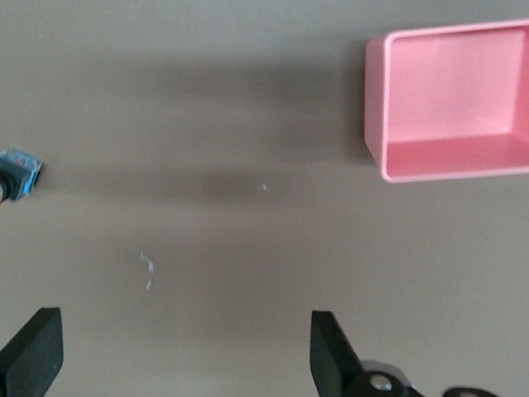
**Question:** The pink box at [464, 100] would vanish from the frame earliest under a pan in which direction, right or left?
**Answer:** Left.

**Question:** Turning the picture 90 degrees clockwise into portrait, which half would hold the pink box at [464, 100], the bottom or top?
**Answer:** Bottom.

